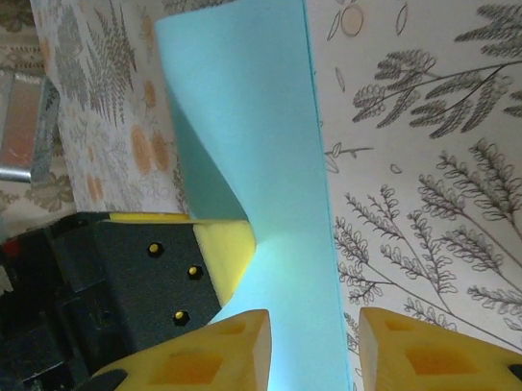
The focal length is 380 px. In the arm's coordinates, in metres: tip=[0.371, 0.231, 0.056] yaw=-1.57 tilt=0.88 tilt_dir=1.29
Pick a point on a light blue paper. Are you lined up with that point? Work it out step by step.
Light blue paper: at (236, 58)
Spot straight below the gripper: (414, 272)
Offset right in the image ≈ -0.095 m
Offset up in the image ≈ 0.073 m
Image right, in the arm's axes = (cos(yaw), sin(yaw)) = (cos(-1.57), sin(-1.57)) = (0.001, -1.000)
Image up, in the arm's axes = (-sin(yaw), cos(yaw)) = (1.000, 0.001)
Move = offset right × image right + offset up × image up = -0.095 × (0.001, -1.000) + 0.073 × (1.000, 0.001) = (0.073, 0.095) m
Goal = tip + move = (0.371, 0.231) + (0.073, 0.095) = (0.444, 0.326) m
Distance to move = √(0.073² + 0.095²) = 0.120 m
Lined up (within 0.02 m)? 0.120 ≥ 0.02, so no
